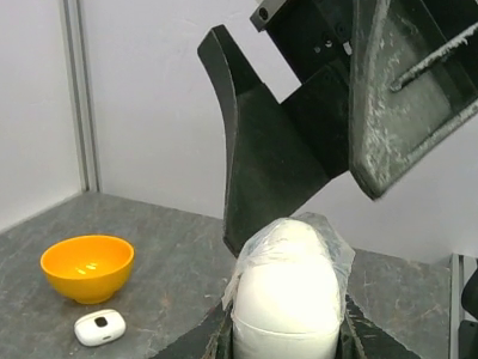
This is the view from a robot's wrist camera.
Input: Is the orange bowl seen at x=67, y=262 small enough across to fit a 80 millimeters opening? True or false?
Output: False.
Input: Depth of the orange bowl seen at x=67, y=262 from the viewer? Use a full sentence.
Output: The distance between the lens and the orange bowl seen at x=67, y=262 is 615 millimeters.
